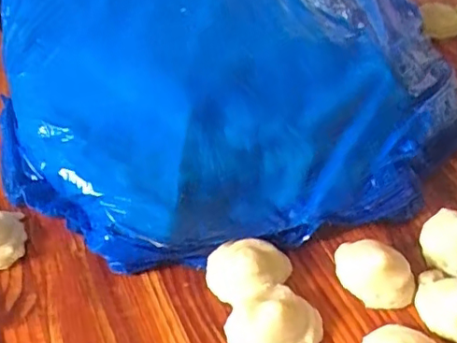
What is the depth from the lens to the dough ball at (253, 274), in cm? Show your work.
Opposite edges: (207, 286), (285, 254)
Physical size across the line of sight ≈ 9.0 cm
Size in the image = √((285 - 207)² + (286 - 254)²) = 84 px
Focal length ≈ 580 px
Depth = focal length · physical size / size in the image = 580 · 9.0 / 84 = 62.1 cm
